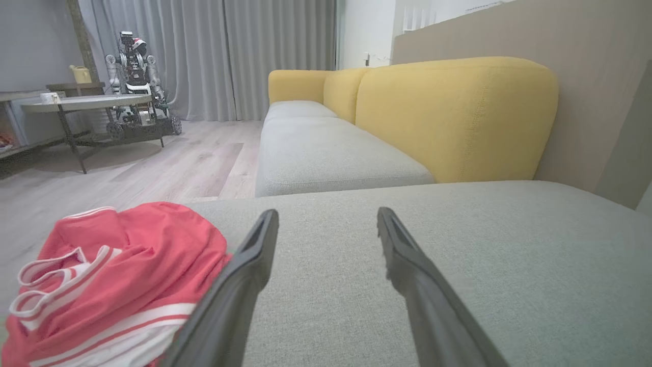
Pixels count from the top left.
how far away is the round table @ 81,104 from the camera in this shot
I need it in feet. Leave out the unit. Answer: 5
How much is the distance from the round table @ 81,104 to the garment @ 112,275? I need it in feet. Leave out the unit. Answer: 7
Please tell me the depth of the spot at 273,63 as seen from the camera. I need it in feet. Leave out the unit. Answer: 11
camera to the spot at 373,55 distance pls
I need it in feet. Leave out the unit. Answer: 7
Please tell me the depth of the spot at 375,32 as seen from the camera. I need it in feet. Leave out the unit. Answer: 7
